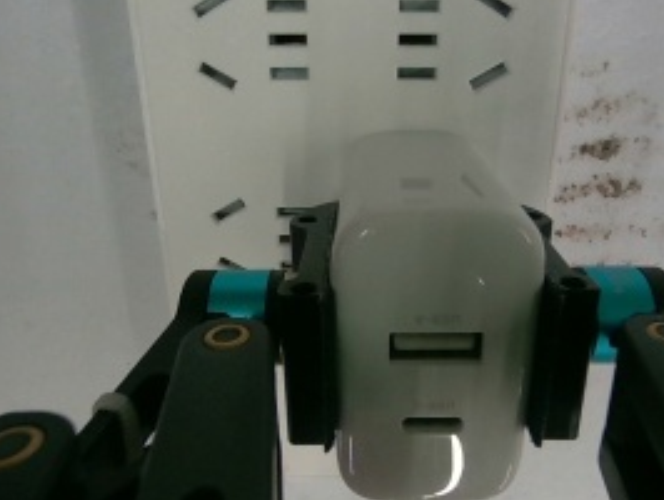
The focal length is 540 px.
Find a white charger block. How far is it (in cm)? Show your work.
Pixel: (438, 243)
Edge pixels: (338, 316), (532, 316)
Apparent size = 532 − 338 = 194 px
Actual size ≈ 2.8 cm
Distance from the camera = focal length × actual size ÷ apparent size = 540 × 2.8 ÷ 194 = 7.8 cm
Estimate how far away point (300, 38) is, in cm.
10.6
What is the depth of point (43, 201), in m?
0.15
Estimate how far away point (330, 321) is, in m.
0.08
